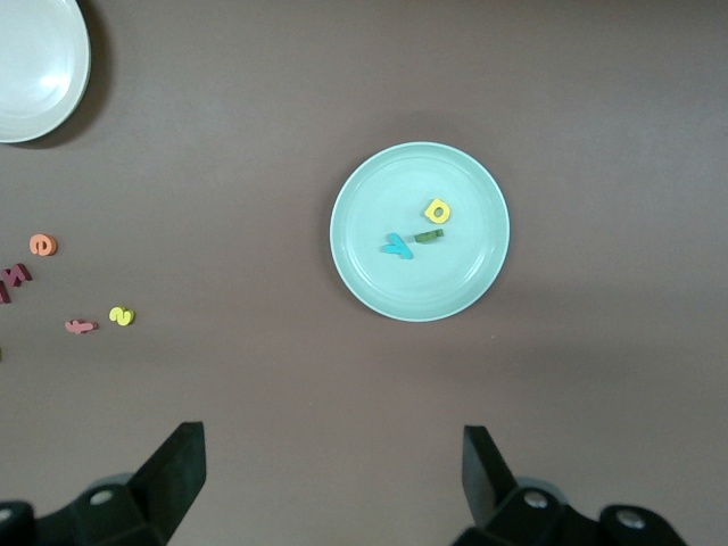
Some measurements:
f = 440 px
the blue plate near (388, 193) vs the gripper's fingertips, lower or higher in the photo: Higher
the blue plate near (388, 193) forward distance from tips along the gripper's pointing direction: 0.346 m
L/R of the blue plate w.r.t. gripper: Right
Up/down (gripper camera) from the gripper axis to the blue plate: Up
